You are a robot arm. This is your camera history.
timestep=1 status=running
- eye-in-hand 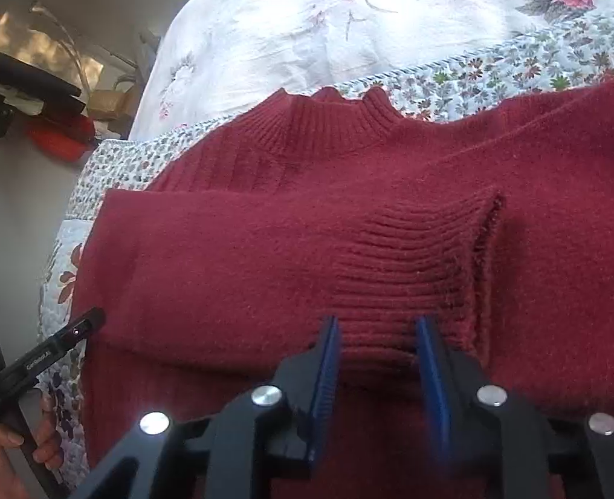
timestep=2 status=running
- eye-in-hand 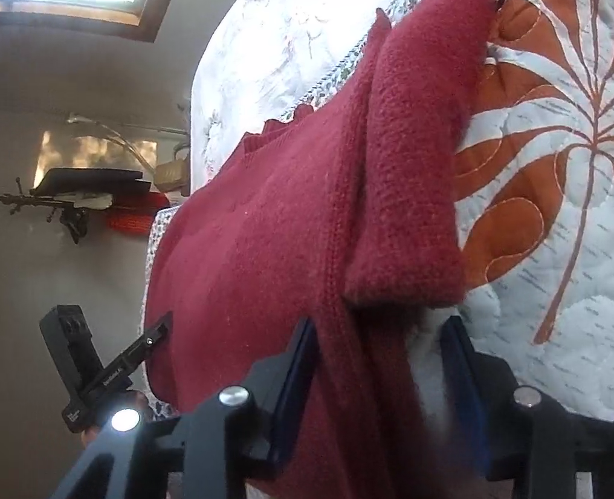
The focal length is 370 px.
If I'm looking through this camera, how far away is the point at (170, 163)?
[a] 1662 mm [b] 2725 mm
b
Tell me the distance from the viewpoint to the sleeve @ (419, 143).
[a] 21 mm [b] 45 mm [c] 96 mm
c
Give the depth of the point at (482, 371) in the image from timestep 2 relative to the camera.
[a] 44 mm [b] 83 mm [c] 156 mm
b
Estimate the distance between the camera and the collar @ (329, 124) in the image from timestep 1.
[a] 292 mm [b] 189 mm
a
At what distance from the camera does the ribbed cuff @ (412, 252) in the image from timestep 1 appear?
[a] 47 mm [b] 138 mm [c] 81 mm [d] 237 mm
b
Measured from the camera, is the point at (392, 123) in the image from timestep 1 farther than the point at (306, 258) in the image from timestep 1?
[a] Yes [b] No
a
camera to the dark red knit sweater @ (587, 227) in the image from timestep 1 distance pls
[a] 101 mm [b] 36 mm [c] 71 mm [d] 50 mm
a
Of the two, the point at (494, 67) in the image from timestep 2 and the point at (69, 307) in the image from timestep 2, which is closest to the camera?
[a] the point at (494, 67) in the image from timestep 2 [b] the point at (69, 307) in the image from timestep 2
a
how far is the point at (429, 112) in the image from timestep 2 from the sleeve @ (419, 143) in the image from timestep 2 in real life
11 mm
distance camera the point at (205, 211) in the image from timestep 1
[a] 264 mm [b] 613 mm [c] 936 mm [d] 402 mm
a
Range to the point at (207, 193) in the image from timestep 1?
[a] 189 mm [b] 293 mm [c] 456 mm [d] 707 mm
b
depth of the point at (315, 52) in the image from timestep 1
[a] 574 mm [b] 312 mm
a
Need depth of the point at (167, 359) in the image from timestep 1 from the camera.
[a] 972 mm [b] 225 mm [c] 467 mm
b
